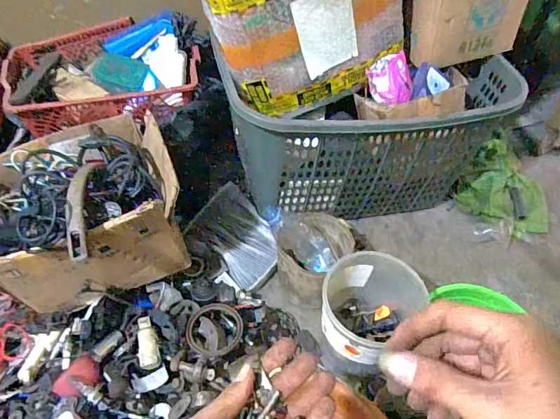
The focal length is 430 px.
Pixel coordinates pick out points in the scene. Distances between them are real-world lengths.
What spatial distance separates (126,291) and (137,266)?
59mm

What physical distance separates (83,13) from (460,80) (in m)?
0.782

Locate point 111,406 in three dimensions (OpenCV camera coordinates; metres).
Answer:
(-0.261, 0.305, 0.670)

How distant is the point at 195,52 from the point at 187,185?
0.266 metres

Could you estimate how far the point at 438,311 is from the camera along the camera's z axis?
0.894 feet

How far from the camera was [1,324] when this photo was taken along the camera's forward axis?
0.755m

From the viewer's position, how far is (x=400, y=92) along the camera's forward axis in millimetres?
788

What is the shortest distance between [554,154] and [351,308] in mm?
780

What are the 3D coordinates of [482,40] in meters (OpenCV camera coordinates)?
(0.378, -0.317, 0.809)

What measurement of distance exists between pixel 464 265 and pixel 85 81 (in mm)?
852

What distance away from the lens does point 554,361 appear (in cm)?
23.5

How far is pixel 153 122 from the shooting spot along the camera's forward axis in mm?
757

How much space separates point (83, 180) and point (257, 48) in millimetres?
346

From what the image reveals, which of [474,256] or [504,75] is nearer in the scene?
[504,75]

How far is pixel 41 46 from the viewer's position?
2.953 ft

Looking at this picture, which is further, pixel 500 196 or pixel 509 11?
pixel 500 196

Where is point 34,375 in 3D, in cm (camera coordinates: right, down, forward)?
(-38.8, 26.2, 68.3)

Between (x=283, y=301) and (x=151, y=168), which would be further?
(x=283, y=301)

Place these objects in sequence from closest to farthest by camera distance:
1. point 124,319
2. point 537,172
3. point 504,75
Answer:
1. point 124,319
2. point 504,75
3. point 537,172

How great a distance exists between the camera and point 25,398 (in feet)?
2.188

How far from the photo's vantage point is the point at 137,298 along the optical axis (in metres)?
0.767

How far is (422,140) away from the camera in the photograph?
2.623ft

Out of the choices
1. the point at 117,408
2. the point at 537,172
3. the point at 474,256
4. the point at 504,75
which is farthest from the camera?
the point at 537,172
